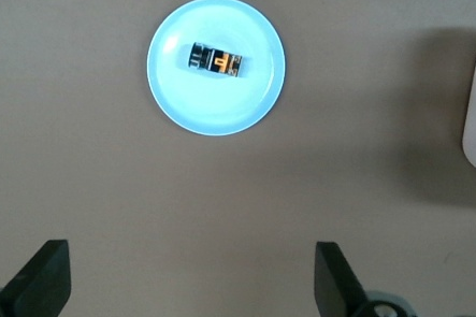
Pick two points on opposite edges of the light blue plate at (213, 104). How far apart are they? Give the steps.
Actual size ≈ 18.5 cm
Opposite edges: (147, 66), (284, 66)
Apparent size = 284 - 147 = 137 px
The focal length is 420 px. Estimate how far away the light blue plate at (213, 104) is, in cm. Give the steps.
Depth = focal length × actual size / apparent size = 420 × 18.5 / 137 = 56.7 cm
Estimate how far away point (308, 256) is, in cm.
61.4
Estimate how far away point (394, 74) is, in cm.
58.7
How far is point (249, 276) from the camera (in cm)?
61.5
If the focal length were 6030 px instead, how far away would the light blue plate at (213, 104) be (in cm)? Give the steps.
Depth = focal length × actual size / apparent size = 6030 × 18.5 / 137 = 814.3 cm
